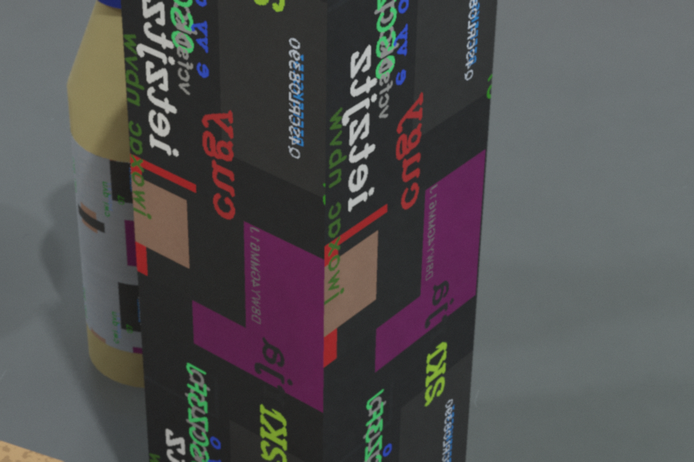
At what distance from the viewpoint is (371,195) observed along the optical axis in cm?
46.1

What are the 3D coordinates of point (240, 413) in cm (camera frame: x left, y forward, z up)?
(3.0, 50.7, -5.1)

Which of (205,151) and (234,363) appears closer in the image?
(205,151)

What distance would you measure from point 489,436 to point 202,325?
0.144 metres

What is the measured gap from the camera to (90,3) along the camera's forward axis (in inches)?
33.97

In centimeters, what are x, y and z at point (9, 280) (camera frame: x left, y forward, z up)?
(12.6, 67.6, -1.9)

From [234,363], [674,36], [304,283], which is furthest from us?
[674,36]

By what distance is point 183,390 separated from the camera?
520mm

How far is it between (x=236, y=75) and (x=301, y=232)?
0.043 metres

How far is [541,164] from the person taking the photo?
0.749 metres

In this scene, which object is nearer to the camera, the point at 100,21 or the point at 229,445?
the point at 229,445

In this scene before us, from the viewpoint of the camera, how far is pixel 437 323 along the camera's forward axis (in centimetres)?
51.6

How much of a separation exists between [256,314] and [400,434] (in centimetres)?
6.7

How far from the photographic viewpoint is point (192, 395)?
51.9 centimetres

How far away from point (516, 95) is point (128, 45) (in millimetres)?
354

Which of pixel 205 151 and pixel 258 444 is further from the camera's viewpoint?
pixel 258 444

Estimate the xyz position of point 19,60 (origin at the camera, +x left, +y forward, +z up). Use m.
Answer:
(0.148, 0.816, 0.077)

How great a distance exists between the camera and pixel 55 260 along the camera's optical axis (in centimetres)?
68.7

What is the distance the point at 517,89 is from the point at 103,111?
0.280 meters

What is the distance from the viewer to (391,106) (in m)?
0.453

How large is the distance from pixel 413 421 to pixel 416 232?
2.68 inches

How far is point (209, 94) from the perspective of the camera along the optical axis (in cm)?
45.5

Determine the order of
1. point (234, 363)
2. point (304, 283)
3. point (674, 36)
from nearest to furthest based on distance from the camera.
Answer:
point (304, 283) → point (234, 363) → point (674, 36)
